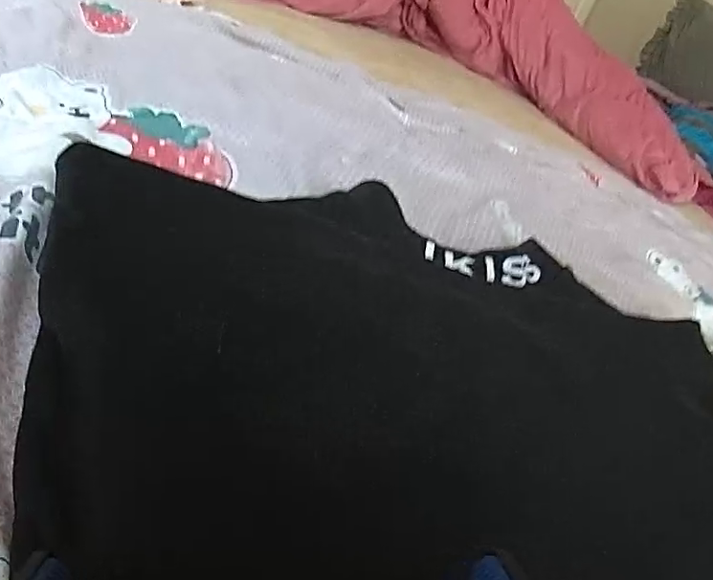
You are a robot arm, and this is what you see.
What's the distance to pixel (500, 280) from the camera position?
Around 34.7cm.

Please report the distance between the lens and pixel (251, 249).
That's 23.3cm.

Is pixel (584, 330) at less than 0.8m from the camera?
yes

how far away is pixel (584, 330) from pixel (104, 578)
30.5cm or so.

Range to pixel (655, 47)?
Pixel (655, 47) sits about 193.4cm away.

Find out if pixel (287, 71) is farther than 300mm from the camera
yes

